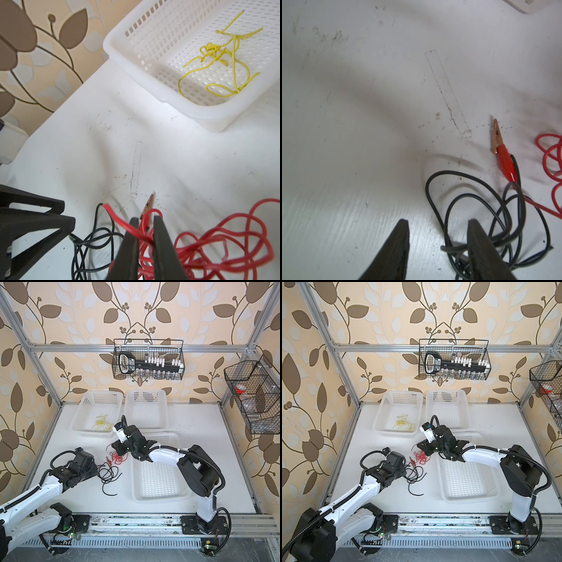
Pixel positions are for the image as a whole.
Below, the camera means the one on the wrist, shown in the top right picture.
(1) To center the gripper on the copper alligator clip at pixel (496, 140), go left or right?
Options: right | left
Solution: right
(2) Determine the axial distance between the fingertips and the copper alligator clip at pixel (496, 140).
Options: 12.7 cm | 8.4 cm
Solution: 8.4 cm
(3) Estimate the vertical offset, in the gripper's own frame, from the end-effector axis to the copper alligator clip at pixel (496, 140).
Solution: Up 1.4 cm.
